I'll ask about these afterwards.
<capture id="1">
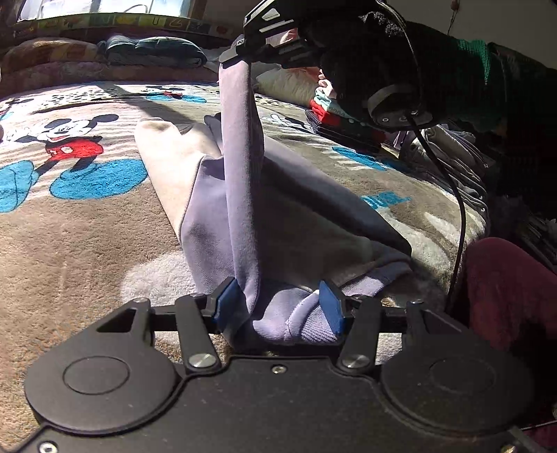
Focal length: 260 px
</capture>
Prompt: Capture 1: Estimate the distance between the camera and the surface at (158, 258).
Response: 161 mm

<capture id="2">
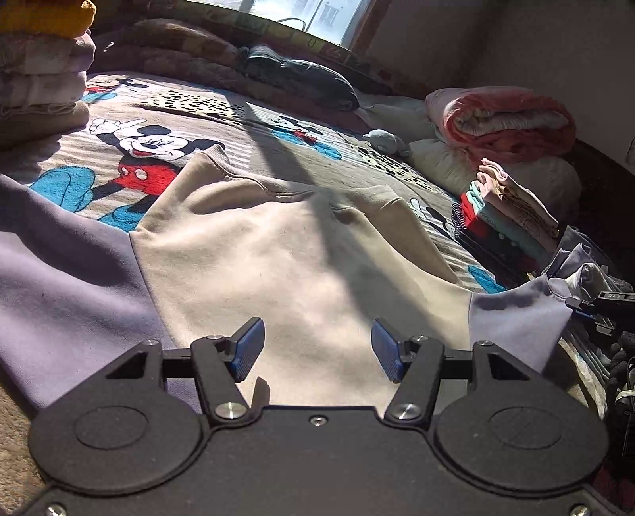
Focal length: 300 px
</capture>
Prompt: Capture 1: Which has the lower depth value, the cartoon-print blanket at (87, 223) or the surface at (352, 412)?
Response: The surface at (352, 412)

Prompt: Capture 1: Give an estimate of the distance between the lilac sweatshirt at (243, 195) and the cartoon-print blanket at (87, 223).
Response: 127 mm

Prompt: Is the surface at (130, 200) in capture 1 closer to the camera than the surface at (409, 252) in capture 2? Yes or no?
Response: Yes

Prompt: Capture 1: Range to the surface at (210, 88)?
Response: 980 mm

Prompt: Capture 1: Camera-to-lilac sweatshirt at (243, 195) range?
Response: 170 mm

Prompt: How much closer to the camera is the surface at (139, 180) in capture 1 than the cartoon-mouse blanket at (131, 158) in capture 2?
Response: 68 mm

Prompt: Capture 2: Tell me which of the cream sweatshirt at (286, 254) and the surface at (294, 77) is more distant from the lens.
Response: The surface at (294, 77)

